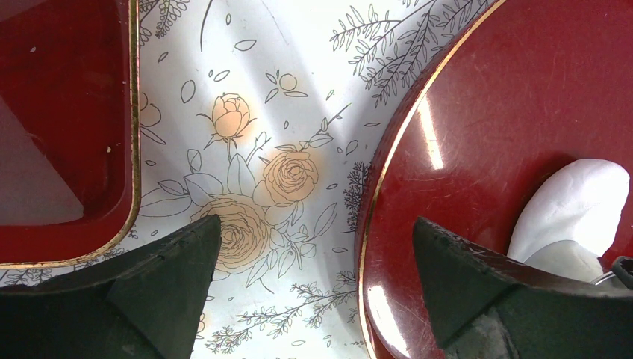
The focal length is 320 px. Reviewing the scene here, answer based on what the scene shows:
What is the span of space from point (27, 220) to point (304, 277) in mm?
125

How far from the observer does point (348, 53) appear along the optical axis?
147 mm

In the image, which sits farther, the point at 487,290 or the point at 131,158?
the point at 131,158

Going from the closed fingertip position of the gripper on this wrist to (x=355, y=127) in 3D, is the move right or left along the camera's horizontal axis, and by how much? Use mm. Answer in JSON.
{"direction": "right", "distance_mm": 21}

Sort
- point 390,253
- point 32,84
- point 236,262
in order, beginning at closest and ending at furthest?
point 32,84
point 236,262
point 390,253

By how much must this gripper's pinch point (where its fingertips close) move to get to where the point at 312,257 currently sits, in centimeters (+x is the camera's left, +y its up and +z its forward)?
(0.1, -2.1, 2.4)

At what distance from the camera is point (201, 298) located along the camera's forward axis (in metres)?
0.126

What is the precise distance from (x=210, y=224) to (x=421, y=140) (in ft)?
0.369

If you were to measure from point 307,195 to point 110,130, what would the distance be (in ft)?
0.294

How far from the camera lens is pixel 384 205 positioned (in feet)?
0.570

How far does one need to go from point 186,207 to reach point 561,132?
0.220m

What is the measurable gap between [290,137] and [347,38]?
0.052m

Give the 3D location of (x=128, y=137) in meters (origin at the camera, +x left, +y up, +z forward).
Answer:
(0.076, 0.018, 0.127)

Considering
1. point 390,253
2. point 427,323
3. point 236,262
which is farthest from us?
point 427,323

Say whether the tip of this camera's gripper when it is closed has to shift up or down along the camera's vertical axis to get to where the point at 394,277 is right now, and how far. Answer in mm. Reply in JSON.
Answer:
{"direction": "down", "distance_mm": 38}

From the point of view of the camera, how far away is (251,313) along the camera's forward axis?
17.3 cm

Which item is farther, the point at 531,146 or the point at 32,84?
the point at 531,146

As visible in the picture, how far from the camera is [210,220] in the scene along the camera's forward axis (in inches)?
5.39

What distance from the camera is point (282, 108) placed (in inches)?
5.72

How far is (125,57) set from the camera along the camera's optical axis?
121 mm

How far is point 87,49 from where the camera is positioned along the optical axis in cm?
11.8

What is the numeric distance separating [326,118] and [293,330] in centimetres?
12.1

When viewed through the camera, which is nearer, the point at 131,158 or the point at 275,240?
the point at 131,158

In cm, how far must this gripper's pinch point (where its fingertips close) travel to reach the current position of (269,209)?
2.4

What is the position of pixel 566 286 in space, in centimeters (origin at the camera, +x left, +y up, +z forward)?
(-5.6, -2.3, 7.1)

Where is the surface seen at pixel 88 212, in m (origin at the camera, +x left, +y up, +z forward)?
(0.096, -0.012, 0.133)

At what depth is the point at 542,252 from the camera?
0.664 feet
